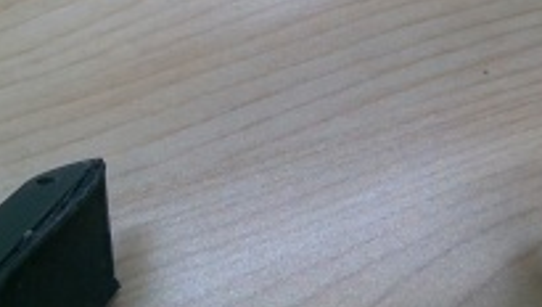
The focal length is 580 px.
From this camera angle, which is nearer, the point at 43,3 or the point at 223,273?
the point at 223,273

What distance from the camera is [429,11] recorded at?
0.132m

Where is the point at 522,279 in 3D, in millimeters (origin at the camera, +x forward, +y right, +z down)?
(101, 45, 23)

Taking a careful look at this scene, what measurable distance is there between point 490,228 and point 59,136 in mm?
87

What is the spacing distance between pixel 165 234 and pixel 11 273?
0.144ft

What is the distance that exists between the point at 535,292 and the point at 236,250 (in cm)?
5.4

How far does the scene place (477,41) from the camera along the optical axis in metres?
0.128

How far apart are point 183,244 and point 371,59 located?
57 mm

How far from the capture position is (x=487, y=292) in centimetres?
10.0

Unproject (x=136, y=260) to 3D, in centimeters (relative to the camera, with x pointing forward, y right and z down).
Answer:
(10.5, -2.4, 1.9)

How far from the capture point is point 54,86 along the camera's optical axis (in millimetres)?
124

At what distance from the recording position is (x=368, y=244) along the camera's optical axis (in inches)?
4.13

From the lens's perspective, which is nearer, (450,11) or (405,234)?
(405,234)

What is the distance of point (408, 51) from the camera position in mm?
127

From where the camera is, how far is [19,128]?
119mm

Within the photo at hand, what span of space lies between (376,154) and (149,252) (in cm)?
4.8

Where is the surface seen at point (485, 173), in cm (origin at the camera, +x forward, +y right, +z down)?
(11.2, 4.2, 0.4)

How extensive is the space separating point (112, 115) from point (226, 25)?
0.108 feet

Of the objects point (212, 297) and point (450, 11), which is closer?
point (212, 297)

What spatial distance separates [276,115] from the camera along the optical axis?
119 millimetres

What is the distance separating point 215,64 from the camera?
0.126 meters
